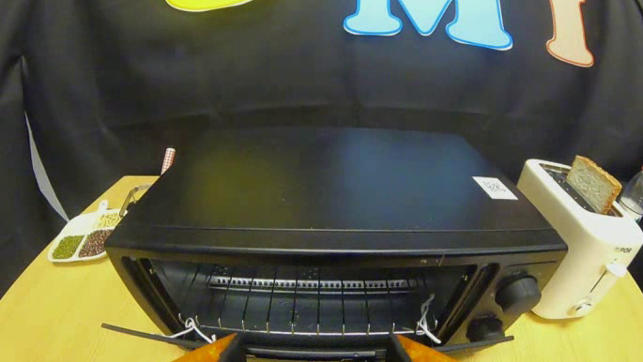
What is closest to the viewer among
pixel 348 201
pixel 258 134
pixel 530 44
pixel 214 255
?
pixel 214 255

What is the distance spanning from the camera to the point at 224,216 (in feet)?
0.608

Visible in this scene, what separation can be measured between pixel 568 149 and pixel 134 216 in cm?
88.6

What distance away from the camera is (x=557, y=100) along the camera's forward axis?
1.755ft

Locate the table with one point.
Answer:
[24, 344]

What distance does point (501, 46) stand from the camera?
19.47 inches

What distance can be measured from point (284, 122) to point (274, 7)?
28.2 cm

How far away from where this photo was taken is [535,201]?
325mm

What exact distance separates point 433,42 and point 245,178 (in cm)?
50.8

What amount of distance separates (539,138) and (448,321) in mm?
631

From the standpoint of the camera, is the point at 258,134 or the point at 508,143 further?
the point at 508,143

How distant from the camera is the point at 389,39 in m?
0.516

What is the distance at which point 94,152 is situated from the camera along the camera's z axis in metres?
0.624

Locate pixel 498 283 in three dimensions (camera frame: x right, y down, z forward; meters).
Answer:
(0.119, 0.075, 0.165)

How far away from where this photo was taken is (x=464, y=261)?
152mm

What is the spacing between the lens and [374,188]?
21.8 cm

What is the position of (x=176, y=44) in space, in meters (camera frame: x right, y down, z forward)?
(-0.298, -0.340, 0.518)

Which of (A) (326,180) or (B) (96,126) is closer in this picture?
(A) (326,180)
